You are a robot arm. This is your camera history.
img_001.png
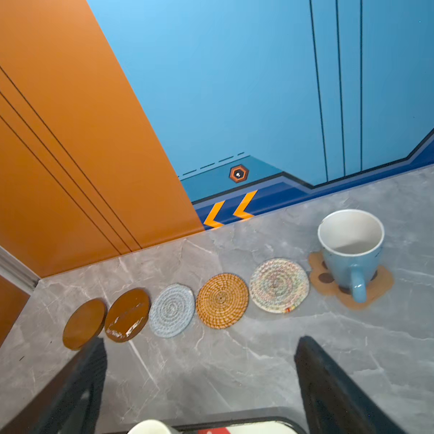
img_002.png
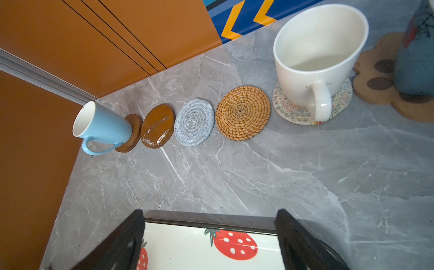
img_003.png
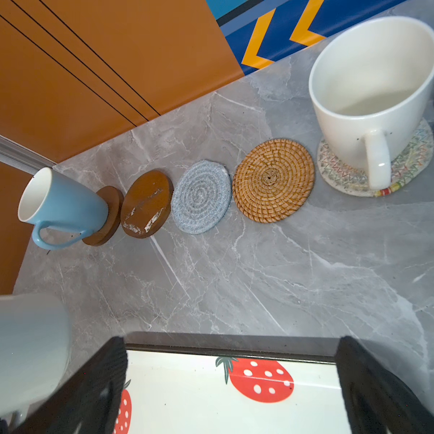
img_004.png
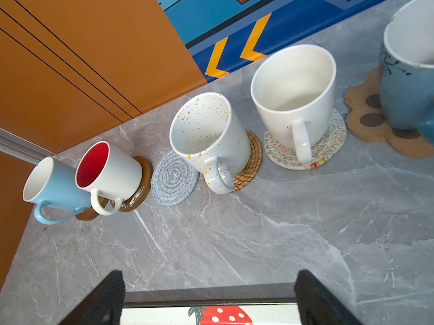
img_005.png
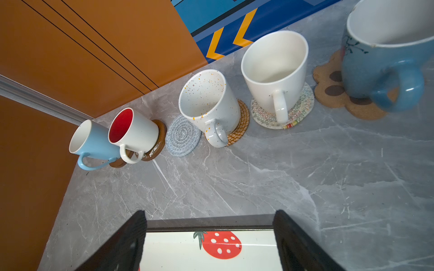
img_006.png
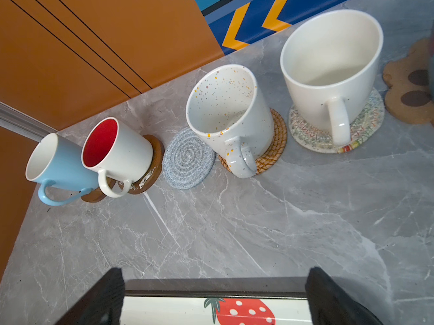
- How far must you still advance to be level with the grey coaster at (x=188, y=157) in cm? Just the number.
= 26.2
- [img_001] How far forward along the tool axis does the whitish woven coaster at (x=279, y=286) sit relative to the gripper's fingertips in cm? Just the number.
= 27.7
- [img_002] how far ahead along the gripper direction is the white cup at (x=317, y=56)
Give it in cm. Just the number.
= 16.3
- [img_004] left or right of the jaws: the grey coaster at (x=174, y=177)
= left
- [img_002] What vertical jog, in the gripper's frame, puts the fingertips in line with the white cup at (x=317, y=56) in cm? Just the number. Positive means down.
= -8.0
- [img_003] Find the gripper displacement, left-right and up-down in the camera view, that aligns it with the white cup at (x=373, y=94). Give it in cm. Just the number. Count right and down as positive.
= (13.0, -7.6)
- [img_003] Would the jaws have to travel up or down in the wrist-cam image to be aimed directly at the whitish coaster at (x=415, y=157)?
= up
